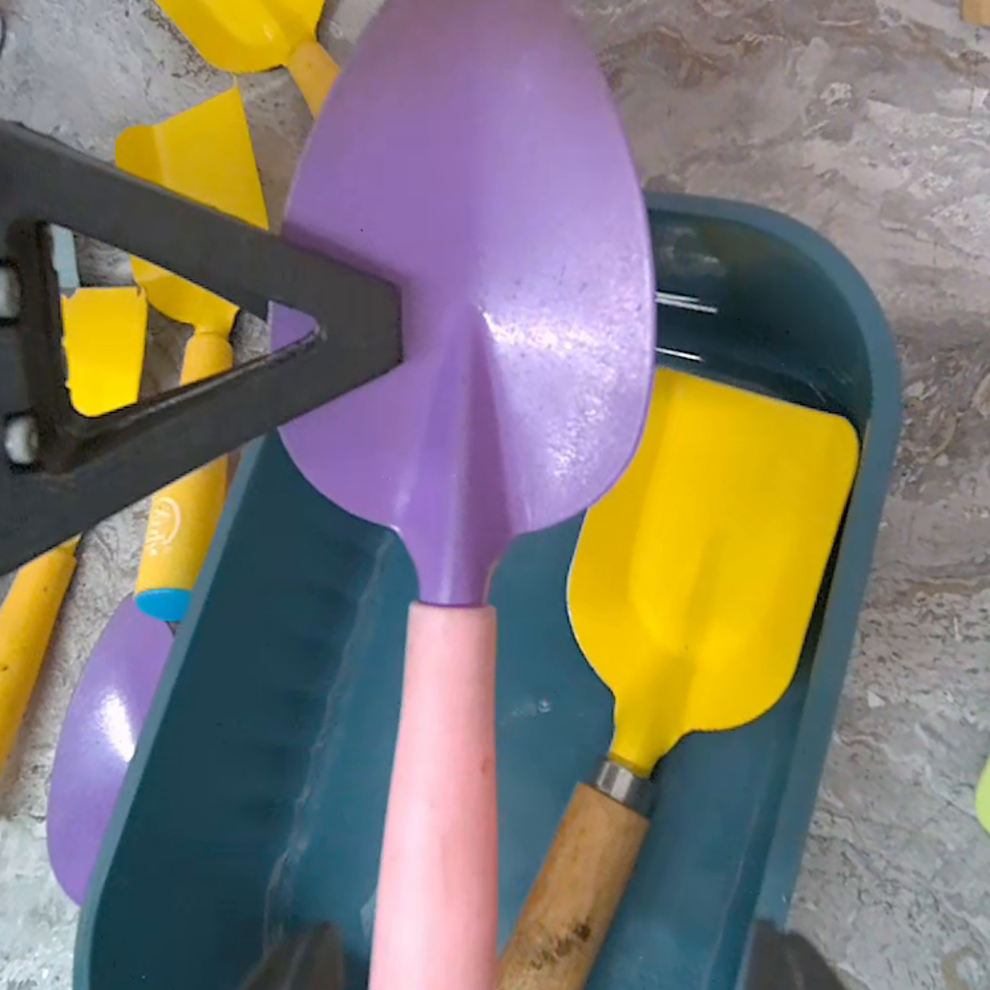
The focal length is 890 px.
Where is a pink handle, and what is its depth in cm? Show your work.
Pixel: (431, 863)
Endpoints: (376, 908), (497, 913)
Size in the image = √((497 - 376)² + (913 - 908)²) = 121 px
Actual size ≈ 2.2 cm
Depth = focal length · actual size / size in the image = 890 · 2.2 / 121 = 16.2 cm
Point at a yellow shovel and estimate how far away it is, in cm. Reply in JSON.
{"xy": [704, 540], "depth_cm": 24.8}
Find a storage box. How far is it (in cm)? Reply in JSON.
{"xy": [262, 722], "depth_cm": 26.8}
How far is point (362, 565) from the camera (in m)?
0.294
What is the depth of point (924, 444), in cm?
24.9
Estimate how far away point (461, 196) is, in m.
0.169
